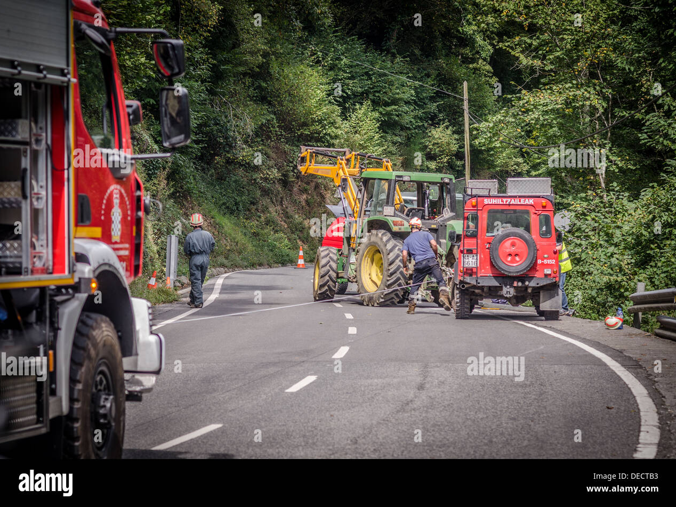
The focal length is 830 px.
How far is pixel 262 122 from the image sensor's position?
132 ft

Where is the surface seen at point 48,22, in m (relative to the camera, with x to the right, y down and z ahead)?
(-1.61, -1.28, 4.59)

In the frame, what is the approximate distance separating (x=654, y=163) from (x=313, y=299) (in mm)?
13548

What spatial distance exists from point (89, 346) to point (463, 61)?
5990cm

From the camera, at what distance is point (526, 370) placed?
1005cm

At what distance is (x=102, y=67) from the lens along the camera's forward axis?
21.1 feet

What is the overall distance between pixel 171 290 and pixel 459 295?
7.88 m

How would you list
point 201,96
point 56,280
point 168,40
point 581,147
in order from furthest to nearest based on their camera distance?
point 201,96 > point 581,147 > point 168,40 > point 56,280

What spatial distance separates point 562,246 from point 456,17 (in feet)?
143

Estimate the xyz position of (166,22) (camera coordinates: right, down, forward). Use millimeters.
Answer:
(-5433, -7317, 26175)

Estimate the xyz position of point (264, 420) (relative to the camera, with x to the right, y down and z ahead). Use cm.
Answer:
(-64, 145, 719)

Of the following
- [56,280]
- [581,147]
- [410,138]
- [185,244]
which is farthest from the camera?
[410,138]

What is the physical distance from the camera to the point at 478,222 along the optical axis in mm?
16998

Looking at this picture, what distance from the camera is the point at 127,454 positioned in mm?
5899

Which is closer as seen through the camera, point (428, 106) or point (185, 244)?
point (185, 244)

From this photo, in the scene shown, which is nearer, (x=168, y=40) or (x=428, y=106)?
(x=168, y=40)

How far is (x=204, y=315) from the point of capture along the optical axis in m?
16.8

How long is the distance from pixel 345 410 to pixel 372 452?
1.56 m

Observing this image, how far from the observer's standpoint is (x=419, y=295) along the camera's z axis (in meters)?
19.7

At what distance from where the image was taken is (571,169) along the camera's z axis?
1167 inches

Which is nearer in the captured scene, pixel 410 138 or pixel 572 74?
pixel 572 74

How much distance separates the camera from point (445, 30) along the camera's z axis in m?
60.5

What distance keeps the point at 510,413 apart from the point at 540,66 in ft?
91.0
